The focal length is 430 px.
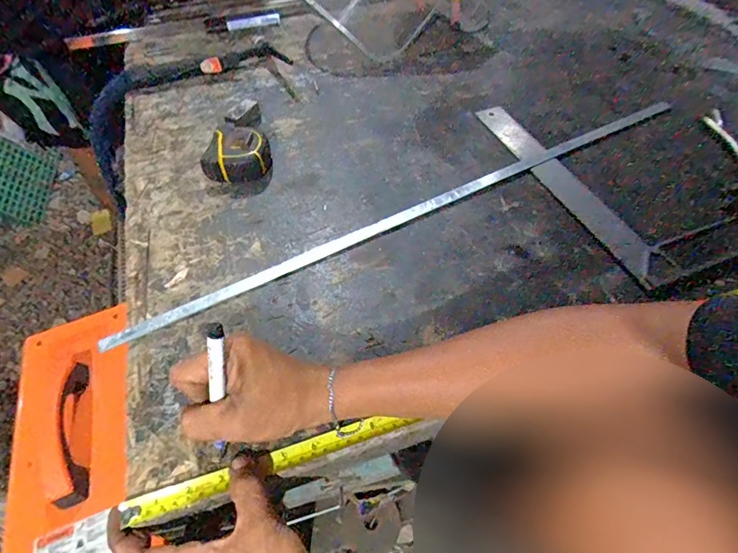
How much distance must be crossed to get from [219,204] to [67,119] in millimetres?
727

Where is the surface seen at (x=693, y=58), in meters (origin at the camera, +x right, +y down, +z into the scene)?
(0.561, -0.377, 0.745)

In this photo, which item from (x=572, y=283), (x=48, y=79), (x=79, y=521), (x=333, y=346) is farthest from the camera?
(x=48, y=79)

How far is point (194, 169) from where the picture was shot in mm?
564

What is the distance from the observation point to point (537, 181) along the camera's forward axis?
538mm

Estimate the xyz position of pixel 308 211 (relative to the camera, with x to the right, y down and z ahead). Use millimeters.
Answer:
(-72, -78, 520)

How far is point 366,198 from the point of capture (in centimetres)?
53.5

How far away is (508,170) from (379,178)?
16.4 cm

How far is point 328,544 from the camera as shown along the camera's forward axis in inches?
37.97

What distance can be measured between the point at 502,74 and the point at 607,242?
1.195ft

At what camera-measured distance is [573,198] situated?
0.521 m

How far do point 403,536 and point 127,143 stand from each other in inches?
37.71

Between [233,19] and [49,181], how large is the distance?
1.269 metres

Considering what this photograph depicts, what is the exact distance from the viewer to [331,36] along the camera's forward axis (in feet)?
2.506

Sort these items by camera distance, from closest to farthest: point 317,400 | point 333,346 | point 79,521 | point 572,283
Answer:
point 317,400 < point 333,346 < point 572,283 < point 79,521

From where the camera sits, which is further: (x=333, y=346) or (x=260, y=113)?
(x=260, y=113)

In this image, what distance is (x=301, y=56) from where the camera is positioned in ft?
2.392

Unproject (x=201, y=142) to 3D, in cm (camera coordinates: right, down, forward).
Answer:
(-23.2, -18.6, 60.0)

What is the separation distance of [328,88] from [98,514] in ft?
2.167

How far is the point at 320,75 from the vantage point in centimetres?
69.9

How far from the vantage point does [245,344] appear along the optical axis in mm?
319

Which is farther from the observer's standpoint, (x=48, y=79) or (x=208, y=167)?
(x=48, y=79)

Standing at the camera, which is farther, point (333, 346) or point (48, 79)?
point (48, 79)
